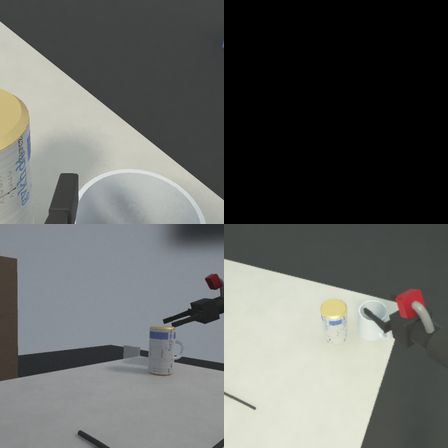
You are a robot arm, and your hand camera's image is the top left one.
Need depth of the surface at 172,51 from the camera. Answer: ~2.506 m.
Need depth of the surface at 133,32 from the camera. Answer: ~2.715 m.
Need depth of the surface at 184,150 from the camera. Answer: ~1.639 m.
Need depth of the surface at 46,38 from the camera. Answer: ~2.471 m.
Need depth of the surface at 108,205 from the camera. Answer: ~0.231 m.
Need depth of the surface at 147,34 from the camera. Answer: ~2.711 m.
